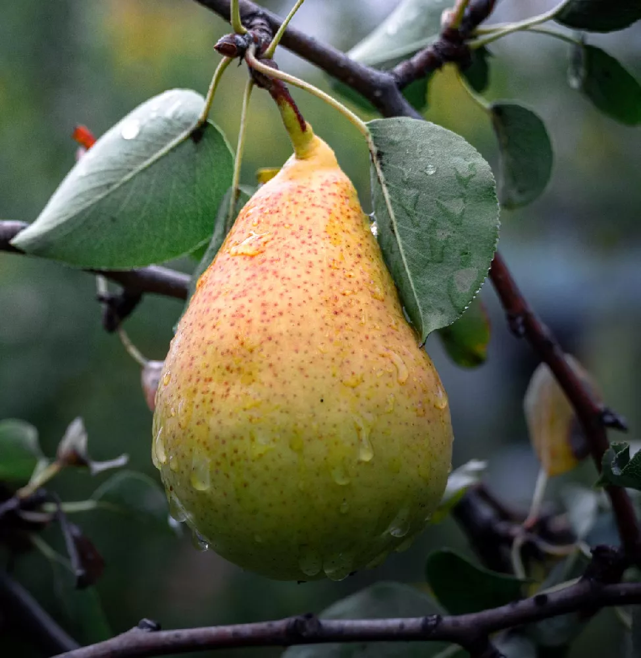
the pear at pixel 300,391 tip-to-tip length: 9.9 cm
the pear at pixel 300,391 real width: 6.2 cm
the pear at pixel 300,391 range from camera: 23.4 cm
